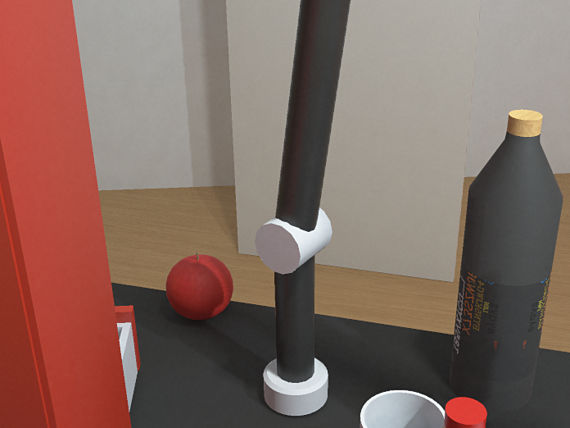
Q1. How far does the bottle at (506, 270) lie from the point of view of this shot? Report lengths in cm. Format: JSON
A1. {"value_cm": 71.2}

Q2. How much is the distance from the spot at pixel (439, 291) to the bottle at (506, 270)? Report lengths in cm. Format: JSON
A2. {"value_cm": 179.1}

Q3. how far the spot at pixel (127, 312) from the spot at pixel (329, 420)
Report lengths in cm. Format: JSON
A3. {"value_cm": 24.2}

